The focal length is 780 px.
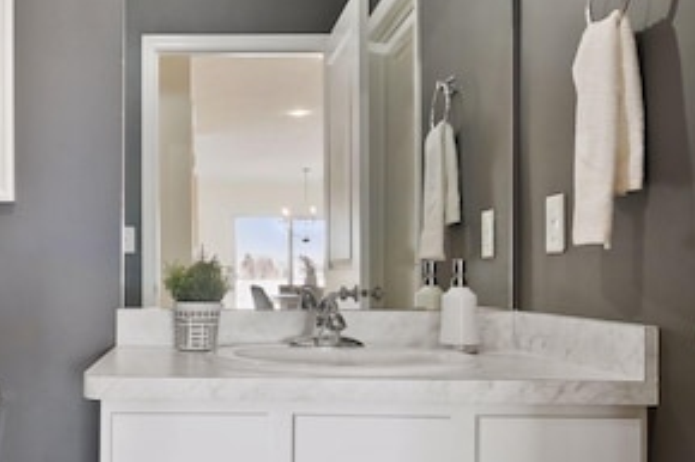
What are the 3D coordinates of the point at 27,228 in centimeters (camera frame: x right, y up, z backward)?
(-78, 1, -181)

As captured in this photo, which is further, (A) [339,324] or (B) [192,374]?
(A) [339,324]

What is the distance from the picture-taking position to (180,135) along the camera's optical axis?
1883 mm

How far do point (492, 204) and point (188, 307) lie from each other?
2.49 ft

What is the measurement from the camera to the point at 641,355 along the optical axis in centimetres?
141

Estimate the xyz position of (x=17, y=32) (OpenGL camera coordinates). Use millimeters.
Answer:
(-804, 491, -1830)

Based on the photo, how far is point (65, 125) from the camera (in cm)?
184

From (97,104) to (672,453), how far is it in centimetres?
140

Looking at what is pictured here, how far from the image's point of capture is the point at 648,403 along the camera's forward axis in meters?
1.40

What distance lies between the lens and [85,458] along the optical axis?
180 centimetres

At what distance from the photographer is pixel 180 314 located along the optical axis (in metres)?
1.74

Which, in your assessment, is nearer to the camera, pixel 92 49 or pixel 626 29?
pixel 626 29

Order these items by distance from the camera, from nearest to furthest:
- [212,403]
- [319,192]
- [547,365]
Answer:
1. [212,403]
2. [547,365]
3. [319,192]

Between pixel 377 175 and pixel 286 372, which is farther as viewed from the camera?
pixel 377 175

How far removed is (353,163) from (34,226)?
80 cm

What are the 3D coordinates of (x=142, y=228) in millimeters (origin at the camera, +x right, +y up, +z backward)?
(-503, 7, -1863)

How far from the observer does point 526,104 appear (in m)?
1.94

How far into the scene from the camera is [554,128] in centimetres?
179

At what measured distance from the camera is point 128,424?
1277 mm

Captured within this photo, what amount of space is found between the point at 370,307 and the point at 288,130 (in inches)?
18.8

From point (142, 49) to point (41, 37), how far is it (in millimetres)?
249

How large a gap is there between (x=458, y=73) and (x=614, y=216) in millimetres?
612

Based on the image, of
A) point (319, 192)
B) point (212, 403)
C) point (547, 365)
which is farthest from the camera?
point (319, 192)
